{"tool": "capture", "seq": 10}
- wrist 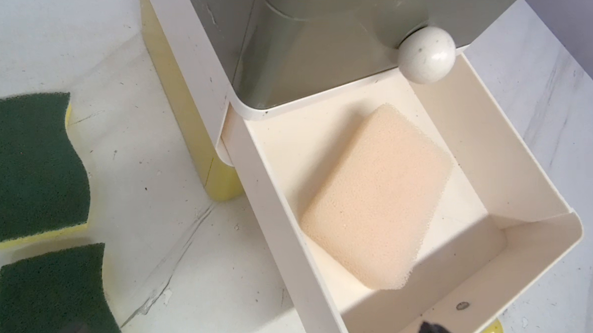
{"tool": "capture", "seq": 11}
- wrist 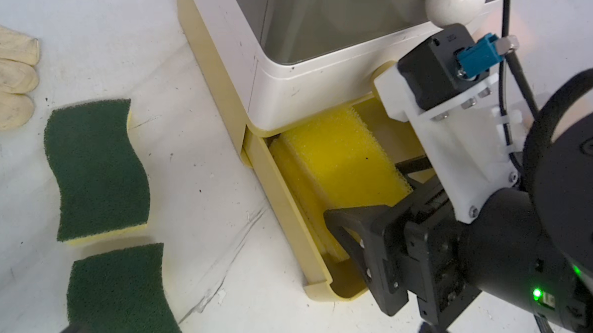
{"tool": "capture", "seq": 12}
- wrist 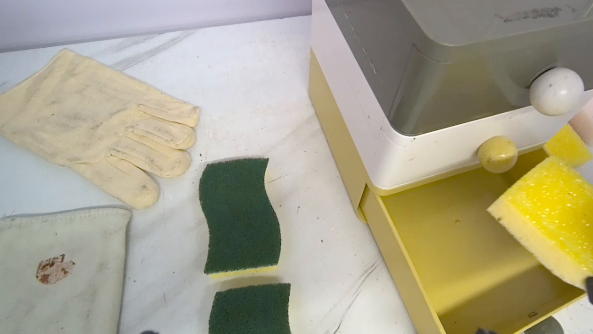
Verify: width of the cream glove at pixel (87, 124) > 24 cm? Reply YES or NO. NO
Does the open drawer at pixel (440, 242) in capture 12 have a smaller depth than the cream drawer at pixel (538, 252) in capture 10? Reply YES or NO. NO
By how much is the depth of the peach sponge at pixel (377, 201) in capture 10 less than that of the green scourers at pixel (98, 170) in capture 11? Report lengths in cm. 4.6
